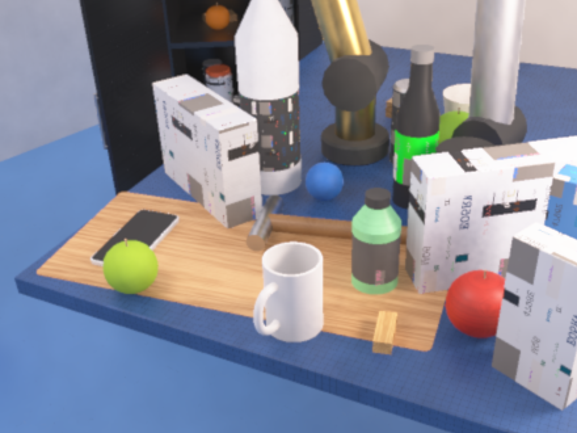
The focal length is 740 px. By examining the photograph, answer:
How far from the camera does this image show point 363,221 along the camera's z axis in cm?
87.4

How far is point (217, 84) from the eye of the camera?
2.38m

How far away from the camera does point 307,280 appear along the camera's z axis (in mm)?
801

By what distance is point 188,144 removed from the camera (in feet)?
3.56

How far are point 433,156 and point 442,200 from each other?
0.187 feet

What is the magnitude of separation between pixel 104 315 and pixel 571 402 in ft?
1.82

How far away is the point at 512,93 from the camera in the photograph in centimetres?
102.0

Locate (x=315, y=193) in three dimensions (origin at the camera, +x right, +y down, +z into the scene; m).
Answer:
(0.039, -0.034, 1.091)

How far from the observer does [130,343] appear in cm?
218.7

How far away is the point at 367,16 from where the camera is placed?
168.9 centimetres

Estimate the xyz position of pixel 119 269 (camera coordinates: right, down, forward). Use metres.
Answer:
(-0.205, 0.065, 0.892)

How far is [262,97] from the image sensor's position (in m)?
1.05

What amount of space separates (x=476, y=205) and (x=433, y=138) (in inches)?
7.81

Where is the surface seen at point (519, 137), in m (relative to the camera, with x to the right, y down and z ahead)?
(0.330, -0.113, 1.063)

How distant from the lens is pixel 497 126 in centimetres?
102.4
